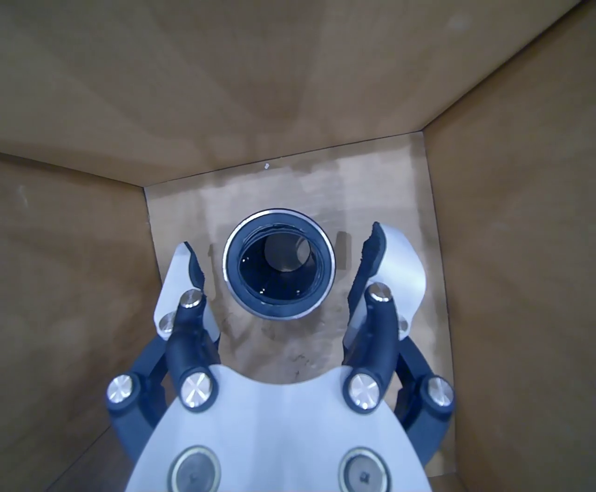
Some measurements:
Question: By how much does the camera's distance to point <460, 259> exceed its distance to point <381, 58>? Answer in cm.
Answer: ~6.5 centimetres

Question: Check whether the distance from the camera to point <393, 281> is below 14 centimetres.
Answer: Yes

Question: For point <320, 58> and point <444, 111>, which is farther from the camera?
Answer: Point <444, 111>

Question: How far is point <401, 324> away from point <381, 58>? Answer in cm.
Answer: ~9.2 centimetres

